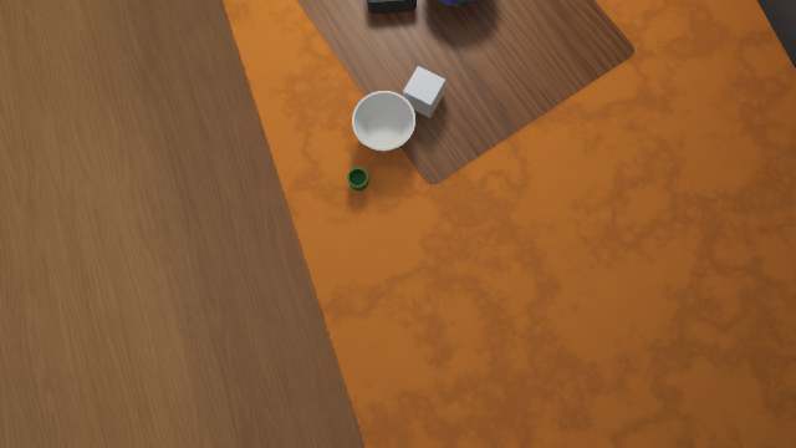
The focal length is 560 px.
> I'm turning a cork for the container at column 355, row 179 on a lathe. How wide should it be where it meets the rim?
Roughly 3 cm
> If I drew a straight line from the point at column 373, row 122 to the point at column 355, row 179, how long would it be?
Roughly 10 cm
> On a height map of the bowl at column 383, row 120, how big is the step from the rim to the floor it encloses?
Roughly 4 cm
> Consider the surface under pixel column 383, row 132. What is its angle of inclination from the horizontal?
Roughly 0°
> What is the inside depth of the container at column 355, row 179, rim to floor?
Roughly 2 cm
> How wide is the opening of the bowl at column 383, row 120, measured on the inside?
Roughly 9 cm
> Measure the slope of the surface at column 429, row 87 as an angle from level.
Roughly 0°
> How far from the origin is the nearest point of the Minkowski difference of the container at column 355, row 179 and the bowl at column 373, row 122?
Roughly 3 cm
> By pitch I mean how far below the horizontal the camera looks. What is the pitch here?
Roughly 77°
